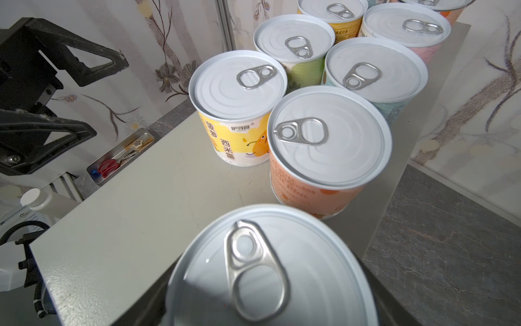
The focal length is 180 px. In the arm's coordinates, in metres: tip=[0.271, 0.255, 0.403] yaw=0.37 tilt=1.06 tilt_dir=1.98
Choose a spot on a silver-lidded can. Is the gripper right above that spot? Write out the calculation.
Silver-lidded can: at (268, 267)
Where the gripper would land: (265, 261)
Error right in the image: about 0.003 m
Error up in the image: about -0.004 m
Image right, in the arm's axes = (cos(yaw), sin(yaw)) = (cos(0.37), sin(0.37)) = (0.932, 0.362)
Image up, in the arm's axes = (-sin(yaw), cos(yaw)) = (-0.362, 0.932)
Move = error right * image right + error up * image up = 0.003 * (0.932, 0.362) + (-0.004) * (-0.362, 0.932) = (0.004, -0.003) m
Goal = tip + move = (0.271, 0.255) + (0.004, -0.003) = (0.275, 0.252) m
Distance to move = sqrt(0.004^2 + (-0.003)^2) = 0.005 m
Lined up (within 0.02 m)? 0.005 < 0.02, so yes
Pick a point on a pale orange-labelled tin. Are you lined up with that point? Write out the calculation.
Pale orange-labelled tin: at (342, 14)
Where the gripper would land: (265, 261)
Error right in the image: about 0.082 m
Error up in the image: about 0.212 m
Image right, in the arm's axes = (cos(yaw), sin(yaw)) = (cos(0.37), sin(0.37)) = (0.932, 0.362)
Image up, in the arm's axes = (-sin(yaw), cos(yaw)) = (-0.362, 0.932)
Move = error right * image right + error up * image up = 0.082 * (0.932, 0.362) + 0.212 * (-0.362, 0.932) = (0.000, 0.227) m
Goal = tip + move = (0.271, 0.255) + (0.000, 0.227) = (0.271, 0.482) m
Distance to move = sqrt(0.000^2 + 0.227^2) = 0.227 m
Lined up (within 0.02 m)? 0.227 >= 0.02, so no
